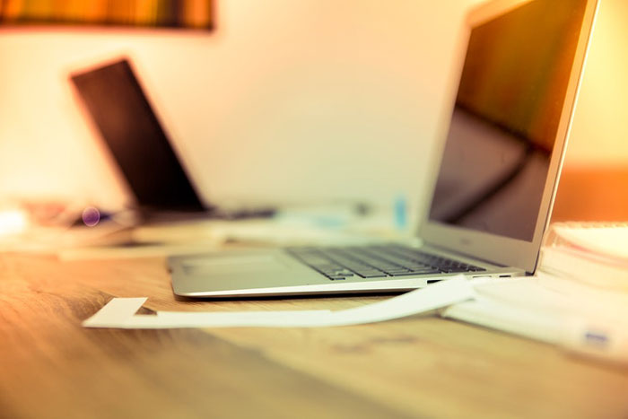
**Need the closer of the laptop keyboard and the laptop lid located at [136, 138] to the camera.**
laptop keyboard

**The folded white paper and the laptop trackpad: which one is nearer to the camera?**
folded white paper

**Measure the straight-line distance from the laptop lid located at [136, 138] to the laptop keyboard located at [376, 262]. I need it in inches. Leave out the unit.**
17.5

